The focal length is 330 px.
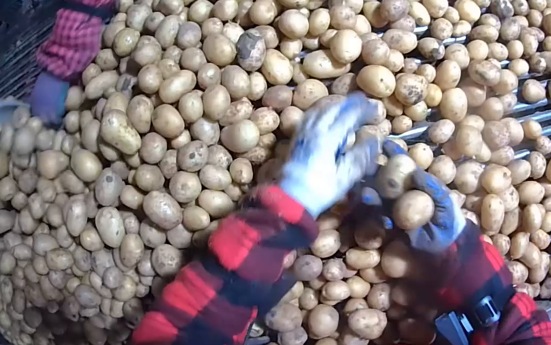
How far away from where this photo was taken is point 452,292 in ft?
1.142

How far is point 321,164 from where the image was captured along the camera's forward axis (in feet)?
1.166

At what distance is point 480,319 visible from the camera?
31.6 cm

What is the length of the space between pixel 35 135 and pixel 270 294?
506 millimetres

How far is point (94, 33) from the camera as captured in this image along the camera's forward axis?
1.622 ft

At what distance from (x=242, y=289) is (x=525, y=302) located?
13.93 inches

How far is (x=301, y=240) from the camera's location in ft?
1.140

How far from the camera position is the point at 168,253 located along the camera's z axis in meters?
0.495

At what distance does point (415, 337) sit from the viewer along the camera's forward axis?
1.398 ft

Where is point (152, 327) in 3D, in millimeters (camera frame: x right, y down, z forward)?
(-141, 171, 313)

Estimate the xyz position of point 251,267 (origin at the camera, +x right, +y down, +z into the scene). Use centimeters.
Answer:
(-2.8, 10.1, 33.9)

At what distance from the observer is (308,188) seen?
350 mm

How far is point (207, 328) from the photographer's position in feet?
1.100

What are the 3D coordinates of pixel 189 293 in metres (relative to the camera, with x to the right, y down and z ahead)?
(-0.100, 0.136, 0.341)

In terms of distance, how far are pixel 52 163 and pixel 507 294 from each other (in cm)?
75.7

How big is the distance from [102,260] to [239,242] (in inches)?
13.84
